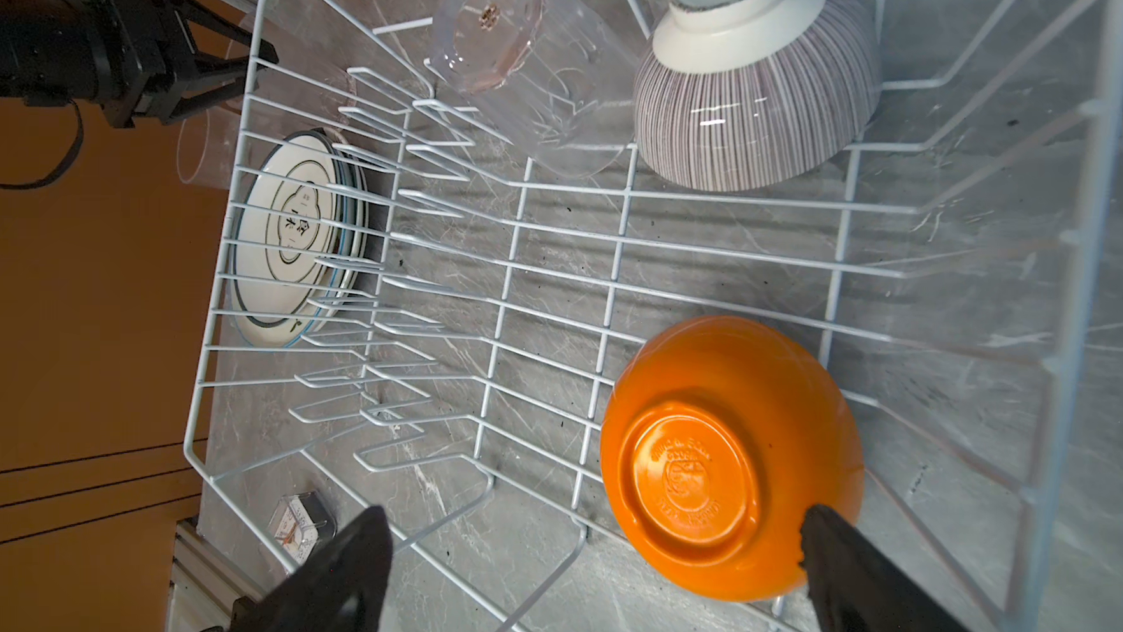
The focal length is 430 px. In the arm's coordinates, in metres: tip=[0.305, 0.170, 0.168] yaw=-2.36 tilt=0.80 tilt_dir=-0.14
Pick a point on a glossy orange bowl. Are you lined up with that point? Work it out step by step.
Glossy orange bowl: at (731, 444)
Spot straight below the gripper: (697, 454)
Gap right in the image ≈ 0.013 m
Gap up in the image ≈ 0.004 m
Image right, in the arm's axes = (cos(yaw), sin(yaw)) = (cos(-2.36), sin(-2.36)) = (-0.710, -0.704)
Image up, in the arm's axes = (-sin(yaw), cos(yaw)) = (0.704, -0.710)
Move = gap right × image right + gap up × image up = 0.013 × (-0.710, -0.704) + 0.004 × (0.704, -0.710) = (-0.006, -0.012) m
Goal = tip + move = (0.305, 0.170) + (-0.006, -0.012) = (0.299, 0.158) m
Distance to move = √((-0.006)² + (-0.012)²) = 0.013 m
Lined up (within 0.02 m)? 0.013 < 0.02, so yes
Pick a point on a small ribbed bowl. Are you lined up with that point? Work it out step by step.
Small ribbed bowl: at (739, 128)
Spot straight below the gripper: (697, 454)
Gap right in the image ≈ 0.019 m
Gap up in the image ≈ 0.116 m
Image right, in the arm's axes = (cos(yaw), sin(yaw)) = (cos(-2.36), sin(-2.36)) = (-0.710, -0.704)
Image up, in the arm's axes = (-sin(yaw), cos(yaw)) = (0.704, -0.710)
Move = gap right × image right + gap up × image up = 0.019 × (-0.710, -0.704) + 0.116 × (0.704, -0.710) = (0.068, -0.096) m
Goal = tip + move = (0.305, 0.170) + (0.068, -0.096) = (0.373, 0.074) m
Distance to move = √(0.068² + (-0.096)²) = 0.118 m
Lined up (within 0.02 m)? 0.118 ≥ 0.02, so no
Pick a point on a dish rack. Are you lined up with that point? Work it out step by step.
Dish rack: at (497, 240)
Spot straight below the gripper: (697, 454)
Gap right in the image ≈ -0.179 m
Gap up in the image ≈ 0.113 m
Image right, in the arm's axes = (cos(yaw), sin(yaw)) = (cos(-2.36), sin(-2.36)) = (-0.710, -0.704)
Image up, in the arm's axes = (-sin(yaw), cos(yaw)) = (0.704, -0.710)
Move = gap right × image right + gap up × image up = -0.179 × (-0.710, -0.704) + 0.113 × (0.704, -0.710) = (0.207, 0.046) m
Goal = tip + move = (0.305, 0.170) + (0.207, 0.046) = (0.512, 0.216) m
Distance to move = √(0.207² + 0.046²) = 0.212 m
Lined up (within 0.02 m)? 0.212 ≥ 0.02, so no
